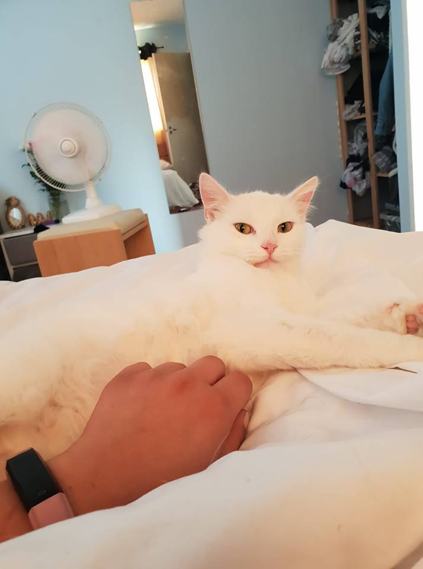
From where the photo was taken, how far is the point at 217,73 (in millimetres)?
3459

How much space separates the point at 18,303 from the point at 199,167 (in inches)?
114

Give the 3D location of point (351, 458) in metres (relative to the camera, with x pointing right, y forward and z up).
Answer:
(0.13, 0.33, -0.16)

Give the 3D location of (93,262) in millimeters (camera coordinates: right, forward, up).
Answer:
(-709, 2172, 130)

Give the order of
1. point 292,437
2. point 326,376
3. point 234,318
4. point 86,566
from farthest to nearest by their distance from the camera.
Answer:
point 234,318 → point 326,376 → point 292,437 → point 86,566

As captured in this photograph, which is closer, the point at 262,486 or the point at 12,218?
the point at 262,486

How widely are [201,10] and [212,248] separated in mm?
3333

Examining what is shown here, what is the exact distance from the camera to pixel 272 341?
65 centimetres

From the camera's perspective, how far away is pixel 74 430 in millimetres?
605

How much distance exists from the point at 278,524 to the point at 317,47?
4.21 metres

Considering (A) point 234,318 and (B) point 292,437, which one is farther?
(A) point 234,318

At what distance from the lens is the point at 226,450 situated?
1.63 ft

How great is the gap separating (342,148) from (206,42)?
66.1 inches

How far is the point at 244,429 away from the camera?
550 millimetres

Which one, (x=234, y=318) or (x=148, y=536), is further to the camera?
(x=234, y=318)

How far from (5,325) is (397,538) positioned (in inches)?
36.5

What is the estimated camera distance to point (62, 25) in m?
3.29

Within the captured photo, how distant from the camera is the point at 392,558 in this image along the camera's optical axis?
0.29 meters

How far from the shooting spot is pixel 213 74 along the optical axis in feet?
11.3

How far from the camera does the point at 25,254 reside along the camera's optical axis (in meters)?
3.36

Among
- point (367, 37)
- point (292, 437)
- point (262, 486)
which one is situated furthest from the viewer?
point (367, 37)

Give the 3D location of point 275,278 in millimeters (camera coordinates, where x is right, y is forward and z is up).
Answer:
(157, 889, 14)

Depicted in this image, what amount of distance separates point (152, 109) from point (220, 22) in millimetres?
1000
